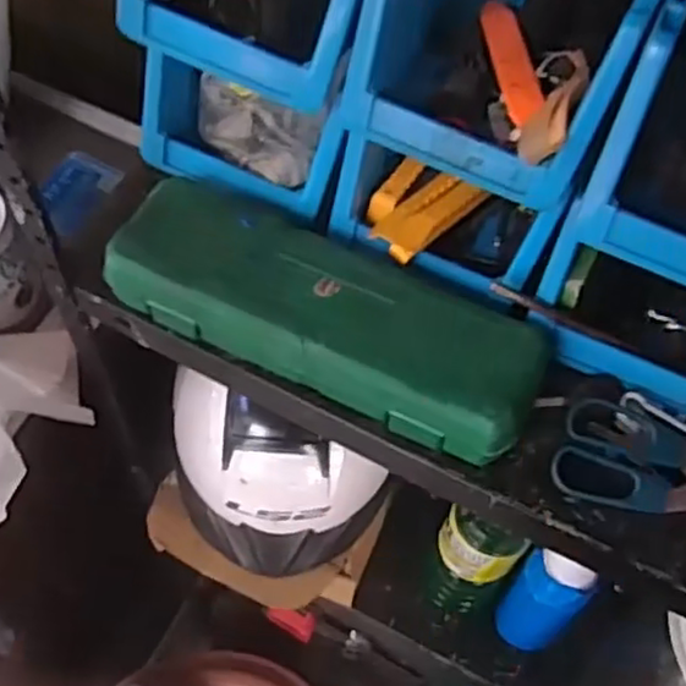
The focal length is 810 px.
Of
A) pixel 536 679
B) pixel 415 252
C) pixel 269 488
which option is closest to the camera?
pixel 415 252

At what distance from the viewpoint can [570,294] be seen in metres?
0.535

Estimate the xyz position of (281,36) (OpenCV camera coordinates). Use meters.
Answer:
(-0.035, -0.173, 0.502)

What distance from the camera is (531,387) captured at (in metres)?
0.494

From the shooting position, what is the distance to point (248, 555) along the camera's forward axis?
0.753 meters

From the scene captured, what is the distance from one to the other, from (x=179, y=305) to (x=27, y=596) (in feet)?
3.070

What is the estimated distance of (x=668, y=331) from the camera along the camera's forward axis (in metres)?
0.560

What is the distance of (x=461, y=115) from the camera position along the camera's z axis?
51.7 cm

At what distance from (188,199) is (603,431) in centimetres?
31.4

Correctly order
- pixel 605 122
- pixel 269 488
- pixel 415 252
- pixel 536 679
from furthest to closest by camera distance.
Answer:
pixel 536 679 → pixel 269 488 → pixel 415 252 → pixel 605 122

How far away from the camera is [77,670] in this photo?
1.305 m

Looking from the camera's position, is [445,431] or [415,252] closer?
[445,431]

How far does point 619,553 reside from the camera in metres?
0.475

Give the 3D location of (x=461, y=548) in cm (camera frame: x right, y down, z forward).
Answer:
(10.6, 18.5, 70.8)

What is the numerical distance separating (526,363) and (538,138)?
0.128m

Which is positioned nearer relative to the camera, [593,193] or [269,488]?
[593,193]

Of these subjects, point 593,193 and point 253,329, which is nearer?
point 593,193

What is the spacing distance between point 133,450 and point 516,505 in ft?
3.167

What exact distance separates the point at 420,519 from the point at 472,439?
1.338 ft

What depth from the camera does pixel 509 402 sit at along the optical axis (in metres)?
0.482

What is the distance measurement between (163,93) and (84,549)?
93.7 cm

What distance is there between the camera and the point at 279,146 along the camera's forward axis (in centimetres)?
58.6

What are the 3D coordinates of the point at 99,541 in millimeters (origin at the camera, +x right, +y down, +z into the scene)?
(-409, 334, 1326)
